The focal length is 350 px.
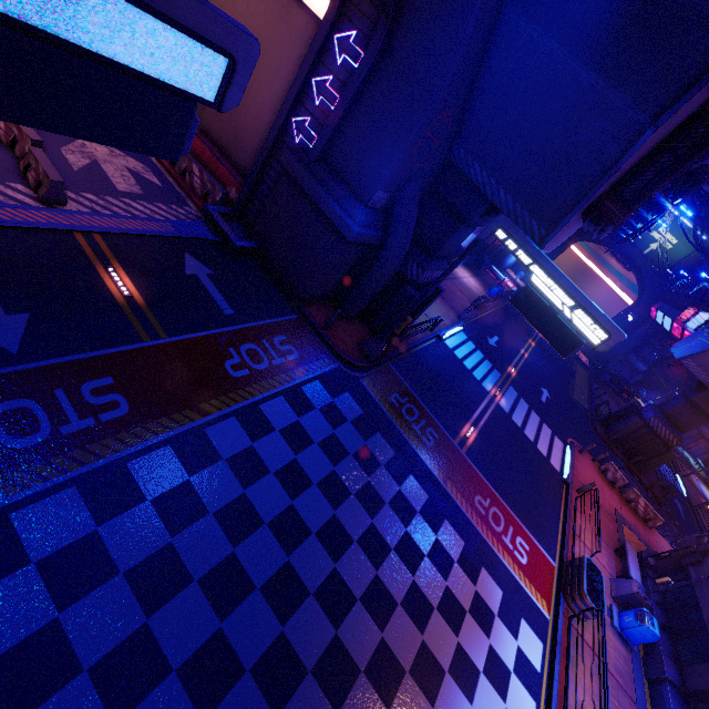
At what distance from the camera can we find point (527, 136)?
10594 millimetres

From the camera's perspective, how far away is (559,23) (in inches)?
336

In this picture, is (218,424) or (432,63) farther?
(432,63)

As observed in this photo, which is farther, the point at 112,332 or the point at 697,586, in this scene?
the point at 697,586

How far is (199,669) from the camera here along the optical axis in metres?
6.07

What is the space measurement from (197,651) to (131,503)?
291cm

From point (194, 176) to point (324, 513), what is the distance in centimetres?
1441

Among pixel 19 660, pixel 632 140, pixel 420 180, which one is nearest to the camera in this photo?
pixel 19 660

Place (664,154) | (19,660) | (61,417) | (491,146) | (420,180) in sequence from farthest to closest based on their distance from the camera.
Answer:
(420,180) > (491,146) > (664,154) > (61,417) > (19,660)

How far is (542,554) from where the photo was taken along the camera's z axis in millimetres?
14055

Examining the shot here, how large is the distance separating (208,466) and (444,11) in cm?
1309

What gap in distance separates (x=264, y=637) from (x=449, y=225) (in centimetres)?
1456

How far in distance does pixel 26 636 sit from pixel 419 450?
36.3ft

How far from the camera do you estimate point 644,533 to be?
2117cm

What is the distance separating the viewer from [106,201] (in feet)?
38.9

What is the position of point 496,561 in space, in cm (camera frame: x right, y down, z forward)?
(491, 713, 1223)

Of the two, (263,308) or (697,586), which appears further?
(697,586)

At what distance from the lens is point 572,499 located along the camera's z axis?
18.3 meters

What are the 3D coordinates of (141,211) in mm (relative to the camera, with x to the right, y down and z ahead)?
(-7567, -5090, 12578)

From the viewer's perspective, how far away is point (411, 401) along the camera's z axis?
15.3 m

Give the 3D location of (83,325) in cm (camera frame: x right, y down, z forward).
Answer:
(-662, -72, 866)

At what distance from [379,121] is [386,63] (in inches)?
62.1

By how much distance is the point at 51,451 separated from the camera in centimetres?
673
